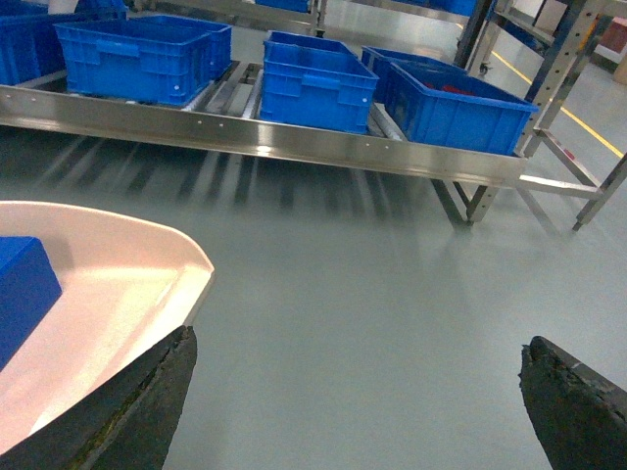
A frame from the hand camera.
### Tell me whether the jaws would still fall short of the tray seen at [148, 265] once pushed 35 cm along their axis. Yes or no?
no

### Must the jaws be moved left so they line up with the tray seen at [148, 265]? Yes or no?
yes

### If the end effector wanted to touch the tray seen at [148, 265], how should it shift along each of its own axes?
left: 13.3 cm, then down: 8.3 cm, then forward: 15.4 cm

